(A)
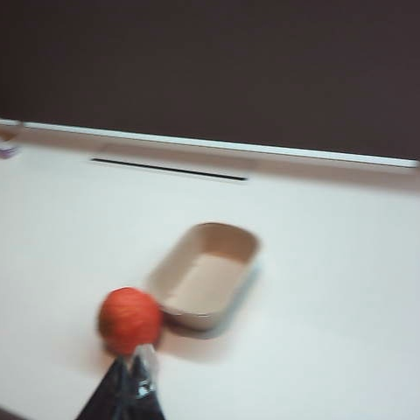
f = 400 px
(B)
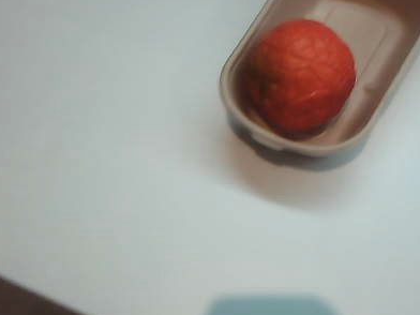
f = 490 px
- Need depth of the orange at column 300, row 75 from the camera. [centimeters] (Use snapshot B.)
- 30.9 cm
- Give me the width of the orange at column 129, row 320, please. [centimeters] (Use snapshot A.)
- 7.4 cm
